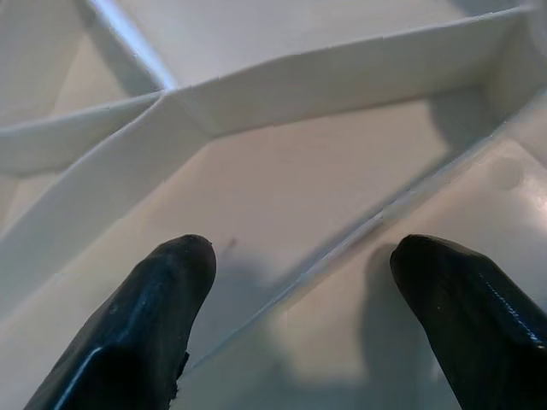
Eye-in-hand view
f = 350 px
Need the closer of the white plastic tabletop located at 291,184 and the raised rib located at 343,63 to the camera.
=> The raised rib.
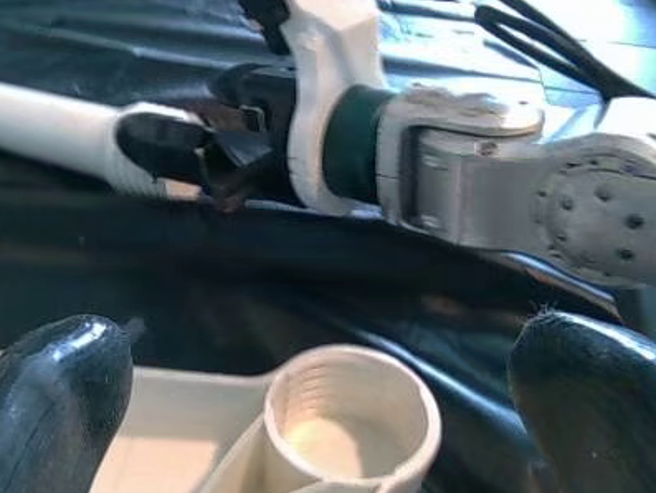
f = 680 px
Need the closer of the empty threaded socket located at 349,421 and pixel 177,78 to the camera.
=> The empty threaded socket located at 349,421.
